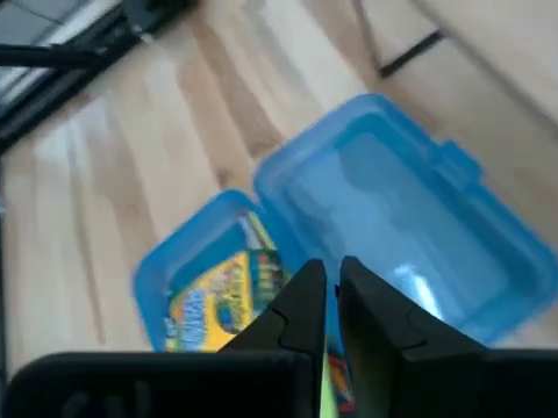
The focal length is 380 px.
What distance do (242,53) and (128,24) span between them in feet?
0.630

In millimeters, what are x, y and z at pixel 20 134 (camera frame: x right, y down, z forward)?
(-385, -112, 573)

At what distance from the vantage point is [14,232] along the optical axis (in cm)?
51.1

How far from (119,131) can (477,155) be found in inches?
16.17

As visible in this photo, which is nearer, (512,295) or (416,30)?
(512,295)

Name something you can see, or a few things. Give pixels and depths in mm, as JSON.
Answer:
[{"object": "crayon box", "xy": [215, 307], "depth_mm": 283}]

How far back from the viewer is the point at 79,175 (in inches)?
19.24

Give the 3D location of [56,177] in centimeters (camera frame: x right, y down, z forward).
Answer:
(-29.5, -4.2, 51.0)

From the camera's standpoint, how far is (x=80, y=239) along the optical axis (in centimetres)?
44.9

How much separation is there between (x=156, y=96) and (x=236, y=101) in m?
0.125

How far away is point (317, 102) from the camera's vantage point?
14.39 inches

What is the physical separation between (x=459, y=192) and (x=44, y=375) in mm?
291

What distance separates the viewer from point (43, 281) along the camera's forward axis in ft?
1.487

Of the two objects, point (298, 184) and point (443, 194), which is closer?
point (443, 194)

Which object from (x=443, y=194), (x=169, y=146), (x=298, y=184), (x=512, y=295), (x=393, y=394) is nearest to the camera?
(x=393, y=394)

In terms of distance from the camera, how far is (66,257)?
44.9 cm

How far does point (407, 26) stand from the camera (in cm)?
35.0

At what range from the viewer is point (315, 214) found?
325mm
